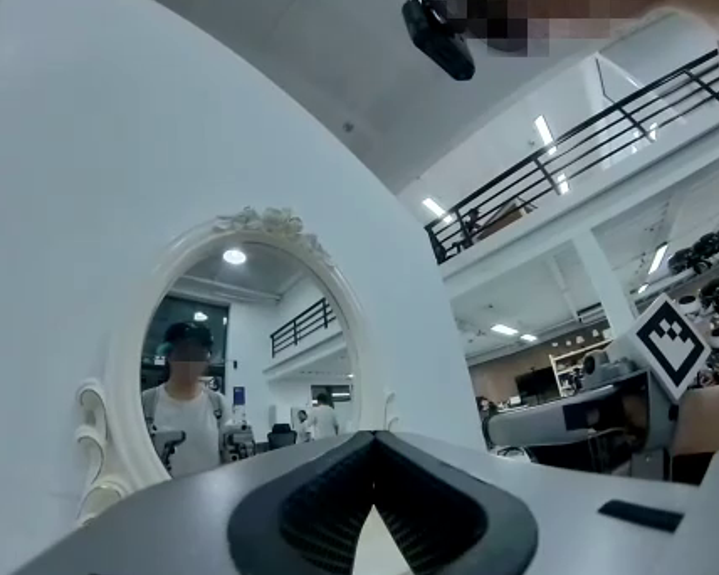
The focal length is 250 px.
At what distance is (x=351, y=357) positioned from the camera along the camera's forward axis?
2.070ft

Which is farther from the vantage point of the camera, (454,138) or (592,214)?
(454,138)

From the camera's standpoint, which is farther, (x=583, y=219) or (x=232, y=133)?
(x=583, y=219)

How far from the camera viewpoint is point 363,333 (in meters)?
0.644

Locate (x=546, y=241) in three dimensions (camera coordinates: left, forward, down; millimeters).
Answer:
(-2018, 2359, -533)

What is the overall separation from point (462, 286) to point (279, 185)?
2.768 metres

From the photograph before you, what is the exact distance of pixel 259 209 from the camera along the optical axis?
0.567 m

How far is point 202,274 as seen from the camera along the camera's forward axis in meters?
0.464

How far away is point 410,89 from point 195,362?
403.9 cm

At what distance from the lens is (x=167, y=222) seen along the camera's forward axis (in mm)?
431

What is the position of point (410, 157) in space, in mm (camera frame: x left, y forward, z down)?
(-822, 3909, -2151)

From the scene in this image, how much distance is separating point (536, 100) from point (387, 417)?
4.496 meters

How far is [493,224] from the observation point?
2.894 m

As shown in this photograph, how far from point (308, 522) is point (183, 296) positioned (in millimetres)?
491

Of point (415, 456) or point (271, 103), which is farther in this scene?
point (271, 103)

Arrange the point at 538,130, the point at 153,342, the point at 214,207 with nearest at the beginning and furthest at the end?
the point at 153,342 < the point at 214,207 < the point at 538,130

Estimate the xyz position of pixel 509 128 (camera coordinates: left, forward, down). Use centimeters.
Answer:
(-223.9, 319.4, -245.5)

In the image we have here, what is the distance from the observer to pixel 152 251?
15.24 inches

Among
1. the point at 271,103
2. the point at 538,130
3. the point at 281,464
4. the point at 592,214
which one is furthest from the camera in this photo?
the point at 538,130

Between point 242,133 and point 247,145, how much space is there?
5.8 centimetres

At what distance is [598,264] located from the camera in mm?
1957

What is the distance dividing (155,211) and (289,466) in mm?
563

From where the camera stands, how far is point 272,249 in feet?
1.939
